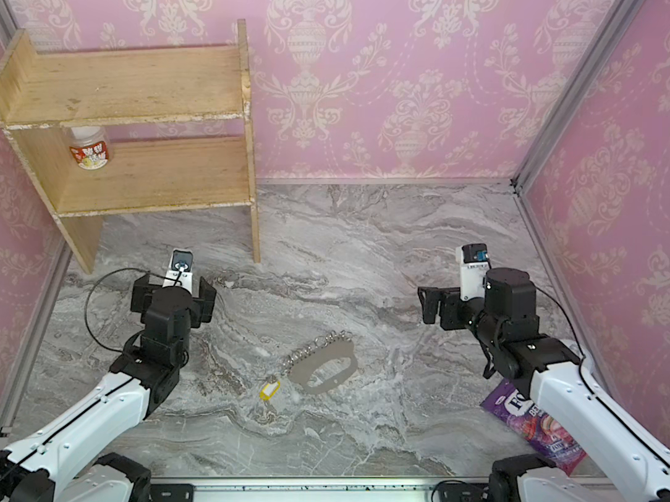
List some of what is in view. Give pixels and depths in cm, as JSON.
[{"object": "yellow key tag", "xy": [267, 391], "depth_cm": 87.3}]
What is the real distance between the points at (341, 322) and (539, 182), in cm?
68.5
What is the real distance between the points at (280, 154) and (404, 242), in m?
0.390
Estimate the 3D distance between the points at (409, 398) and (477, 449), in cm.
13.6
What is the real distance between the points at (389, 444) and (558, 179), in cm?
77.2
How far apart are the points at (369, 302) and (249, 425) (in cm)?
35.9
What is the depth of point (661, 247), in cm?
82.8
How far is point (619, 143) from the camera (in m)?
0.931
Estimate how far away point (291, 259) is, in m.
1.075
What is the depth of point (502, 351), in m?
0.625
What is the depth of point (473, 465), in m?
0.792
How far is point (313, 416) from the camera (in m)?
0.845
